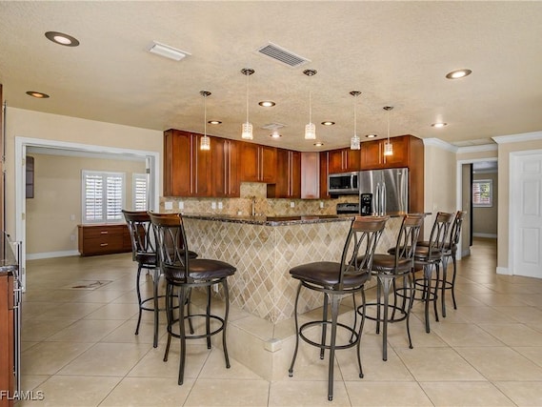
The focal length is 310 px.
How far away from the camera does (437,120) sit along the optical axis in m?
4.25

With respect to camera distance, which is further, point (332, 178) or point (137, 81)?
point (332, 178)

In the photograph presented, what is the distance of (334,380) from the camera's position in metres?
2.17

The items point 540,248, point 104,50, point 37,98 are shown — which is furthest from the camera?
point 540,248

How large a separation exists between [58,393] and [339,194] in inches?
222

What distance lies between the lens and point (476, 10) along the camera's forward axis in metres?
1.77

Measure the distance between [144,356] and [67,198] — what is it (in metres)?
5.87

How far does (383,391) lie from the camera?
6.68 ft

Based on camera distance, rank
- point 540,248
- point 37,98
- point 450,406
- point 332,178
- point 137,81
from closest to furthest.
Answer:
point 450,406, point 137,81, point 37,98, point 540,248, point 332,178

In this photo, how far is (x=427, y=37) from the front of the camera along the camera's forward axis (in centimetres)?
209

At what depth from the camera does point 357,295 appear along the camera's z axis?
3.40 meters

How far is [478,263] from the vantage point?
6111 millimetres

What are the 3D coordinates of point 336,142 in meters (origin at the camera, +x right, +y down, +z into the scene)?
(1.24, -1.14, 5.82)

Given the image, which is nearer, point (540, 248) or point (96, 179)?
point (540, 248)

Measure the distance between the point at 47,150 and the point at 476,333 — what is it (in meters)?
7.96

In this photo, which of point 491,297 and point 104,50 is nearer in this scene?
point 104,50

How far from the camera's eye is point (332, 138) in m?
5.48

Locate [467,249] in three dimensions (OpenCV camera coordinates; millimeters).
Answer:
(4481, 1043, 6971)

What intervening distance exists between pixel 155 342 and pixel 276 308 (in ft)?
3.50

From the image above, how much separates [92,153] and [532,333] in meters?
8.10

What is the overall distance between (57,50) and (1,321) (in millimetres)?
1950

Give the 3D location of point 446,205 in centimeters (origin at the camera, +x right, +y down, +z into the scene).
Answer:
(344, 4, 601)

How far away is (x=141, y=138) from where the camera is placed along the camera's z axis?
4993mm
